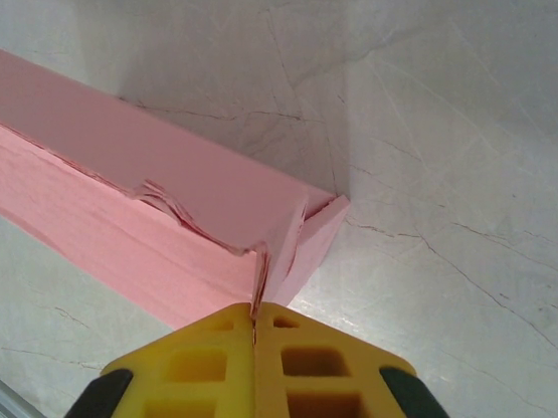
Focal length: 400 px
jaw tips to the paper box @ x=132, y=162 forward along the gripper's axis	3 cm
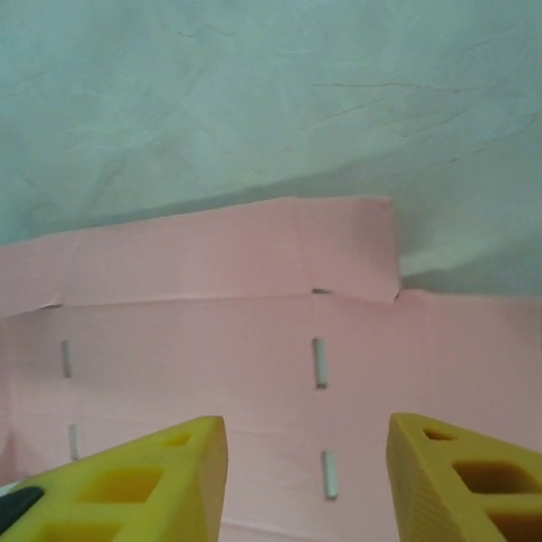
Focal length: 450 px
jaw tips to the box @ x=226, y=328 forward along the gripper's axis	10 cm
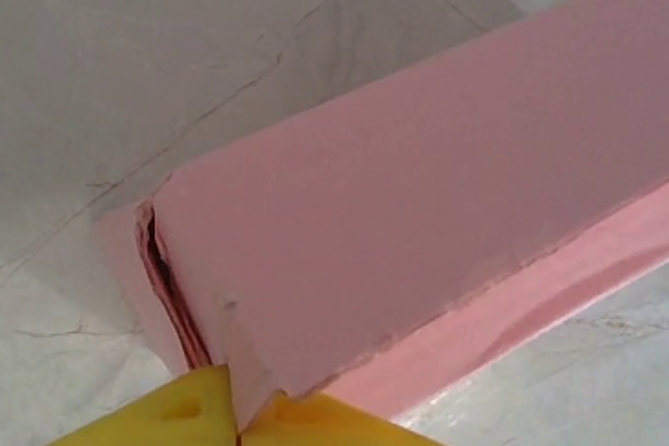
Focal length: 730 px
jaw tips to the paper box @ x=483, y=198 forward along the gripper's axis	1 cm
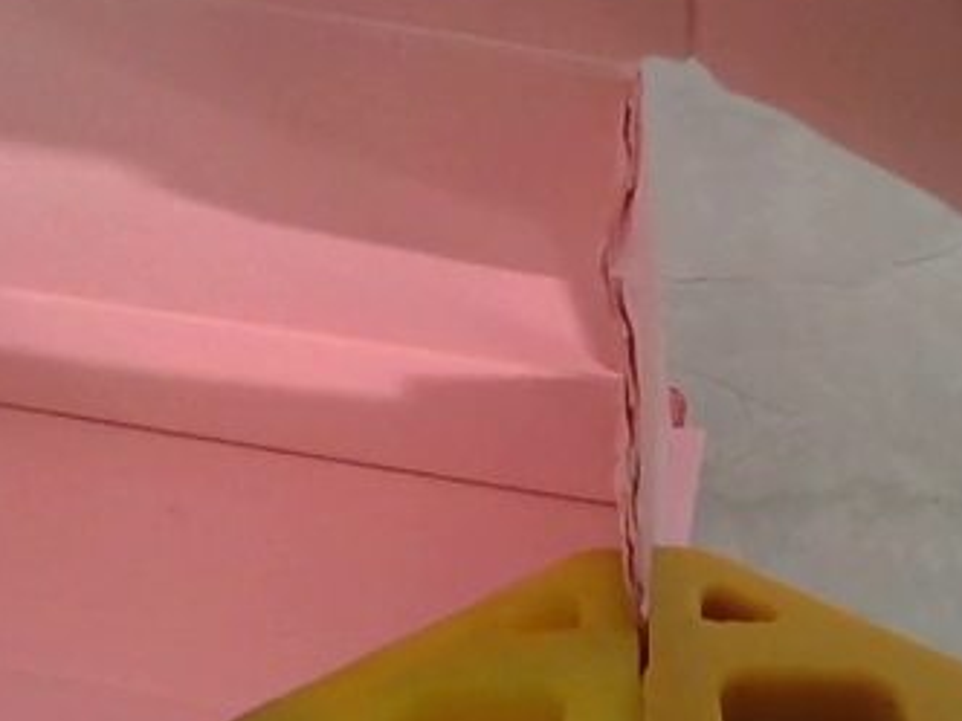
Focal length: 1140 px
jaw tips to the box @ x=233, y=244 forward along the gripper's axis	5 cm
